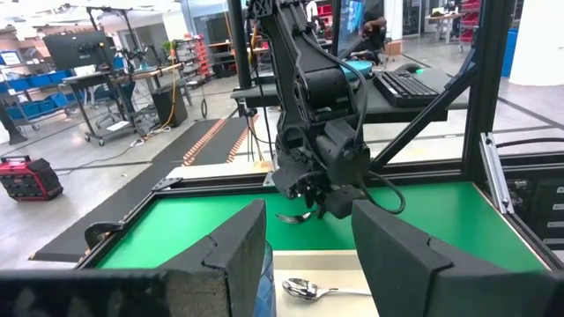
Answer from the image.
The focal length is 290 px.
i need the depth for the fork located at (297,218)
Answer in metres.
about 0.56 m

Estimate the camera's range to the spoon located at (307,288). Answer in metres.
about 0.39 m

Quick check: how far is the spoon located at (307,288) from the point at (92,62)? Answer in metres.
about 4.88 m

For this image, determine the depth of the point at (126,73). Answer in metres.
about 4.29 m

